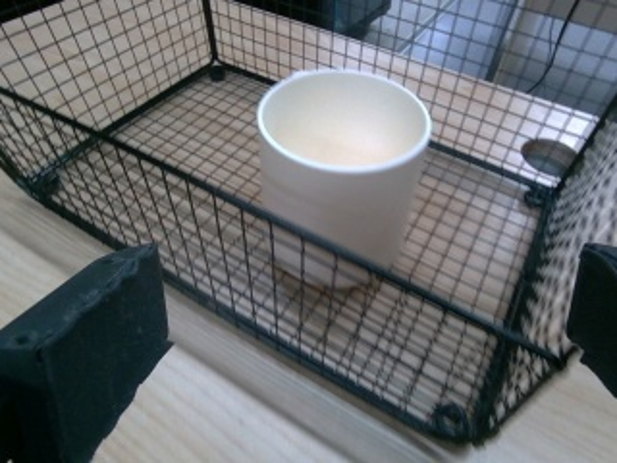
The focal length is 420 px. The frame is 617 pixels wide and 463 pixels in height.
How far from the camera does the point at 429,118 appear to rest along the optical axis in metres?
0.193

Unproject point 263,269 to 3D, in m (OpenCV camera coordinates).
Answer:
(-0.027, 0.023, 0.256)

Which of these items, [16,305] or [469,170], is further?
[469,170]

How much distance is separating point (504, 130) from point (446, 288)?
17.7cm

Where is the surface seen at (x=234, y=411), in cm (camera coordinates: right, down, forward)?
(-3.6, 8.8, 20.5)

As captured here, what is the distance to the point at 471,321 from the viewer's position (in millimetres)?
121

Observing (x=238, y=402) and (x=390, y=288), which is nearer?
(x=238, y=402)

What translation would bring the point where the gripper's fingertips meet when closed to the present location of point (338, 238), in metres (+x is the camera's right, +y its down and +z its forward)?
(-0.001, -0.003, 0.086)

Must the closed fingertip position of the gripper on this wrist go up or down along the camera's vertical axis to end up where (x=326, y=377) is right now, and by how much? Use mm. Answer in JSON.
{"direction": "down", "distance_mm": 66}

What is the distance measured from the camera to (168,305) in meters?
0.243

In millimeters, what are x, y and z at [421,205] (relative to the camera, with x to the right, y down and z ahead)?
(79, -18, 290)

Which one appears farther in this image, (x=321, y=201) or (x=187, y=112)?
(x=187, y=112)

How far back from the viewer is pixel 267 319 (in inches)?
9.12

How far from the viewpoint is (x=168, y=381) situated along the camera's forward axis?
21.5 cm

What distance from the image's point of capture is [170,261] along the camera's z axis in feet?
0.850

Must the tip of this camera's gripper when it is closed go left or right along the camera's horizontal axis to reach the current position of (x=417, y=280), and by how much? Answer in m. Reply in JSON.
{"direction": "right", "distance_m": 0.051}

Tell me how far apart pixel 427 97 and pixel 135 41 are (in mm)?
302

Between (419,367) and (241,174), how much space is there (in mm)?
181

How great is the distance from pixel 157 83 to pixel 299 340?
28.1 cm

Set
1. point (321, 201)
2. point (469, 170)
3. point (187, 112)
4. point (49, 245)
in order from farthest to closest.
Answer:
1. point (187, 112)
2. point (469, 170)
3. point (49, 245)
4. point (321, 201)

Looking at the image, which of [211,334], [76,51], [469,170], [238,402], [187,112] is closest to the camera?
[238,402]

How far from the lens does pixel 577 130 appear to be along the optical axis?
347mm

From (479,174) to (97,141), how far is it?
0.960 ft

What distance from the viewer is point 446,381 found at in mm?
211

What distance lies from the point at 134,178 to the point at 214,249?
92 mm

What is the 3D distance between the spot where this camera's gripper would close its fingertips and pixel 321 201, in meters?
0.074

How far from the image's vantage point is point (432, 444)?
0.636 ft
